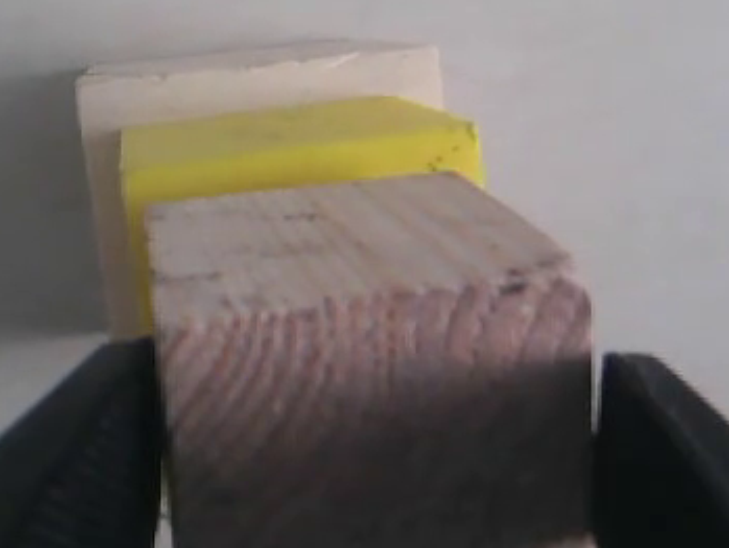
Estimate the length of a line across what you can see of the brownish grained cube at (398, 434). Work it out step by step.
True span ≈ 4.5 cm
Edges: (169, 454), (589, 419)
Apparent span = √((589 − 169)² + (454 − 419)²) = 421 px
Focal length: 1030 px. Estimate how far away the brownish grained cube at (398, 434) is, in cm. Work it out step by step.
Distance = focal length × true span ÷ apparent span = 1030 × 4.5 ÷ 421 = 11.0 cm
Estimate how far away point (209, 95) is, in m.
0.219
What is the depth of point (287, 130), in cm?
18.8
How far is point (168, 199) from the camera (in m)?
0.162
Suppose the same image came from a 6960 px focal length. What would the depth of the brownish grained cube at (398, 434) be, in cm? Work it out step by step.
Distance = focal length × true span ÷ apparent span = 6960 × 4.5 ÷ 421 = 74.4 cm
